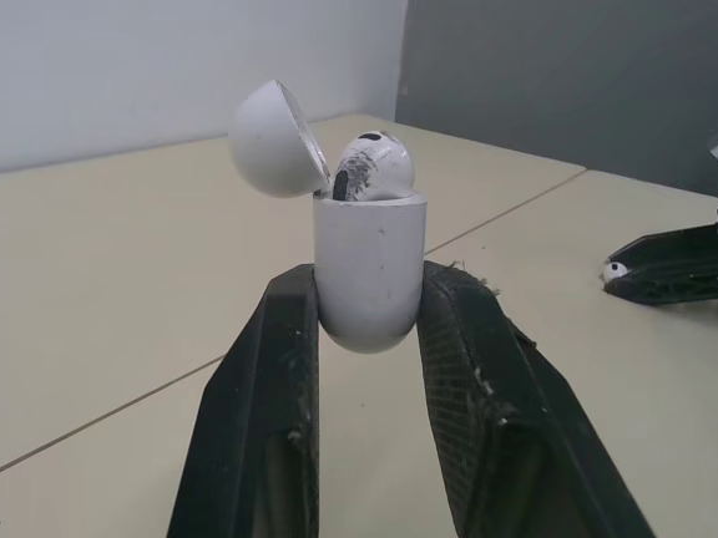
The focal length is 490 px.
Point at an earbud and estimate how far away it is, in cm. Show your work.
Location: (375, 165)
Endpoints: (339, 166), (413, 166)
Span in pixels = 413 − 339 = 74 px
Real span ≈ 1.3 cm
Depth = focal length × real span / span in pixels = 490 × 1.3 / 74 = 8.6 cm
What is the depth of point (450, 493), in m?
0.072
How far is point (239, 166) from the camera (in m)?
0.082
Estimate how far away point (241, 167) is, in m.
0.082
